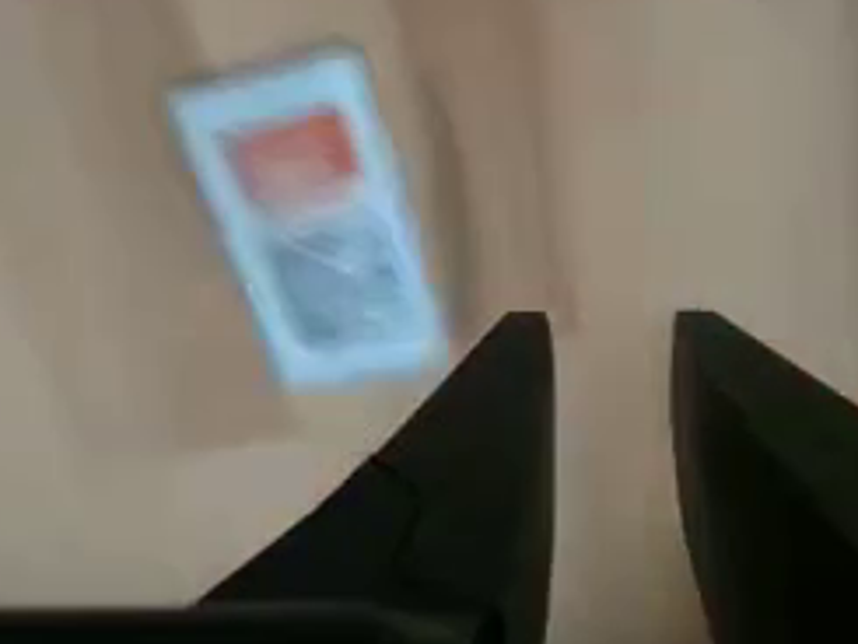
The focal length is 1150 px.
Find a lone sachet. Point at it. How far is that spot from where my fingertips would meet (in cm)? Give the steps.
Where the fingertips would meet: pixel (637, 374), depth ≈ 10.9 cm
Lone sachet: pixel (309, 211), depth ≈ 20.9 cm
Ahead = object depth - fingertip depth = 20.9 - 10.9 = 10.0 cm
Right of the fingertips ≈ -5.0 cm
Down from the fingertips ≈ -1.3 cm
Distance = √(ahead² + right² + down²) = √(10.0² + (-5.0)² + (-1.3)²) = 11.3 cm
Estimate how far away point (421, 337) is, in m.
0.219
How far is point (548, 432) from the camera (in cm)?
8.6
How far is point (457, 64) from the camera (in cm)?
20.1
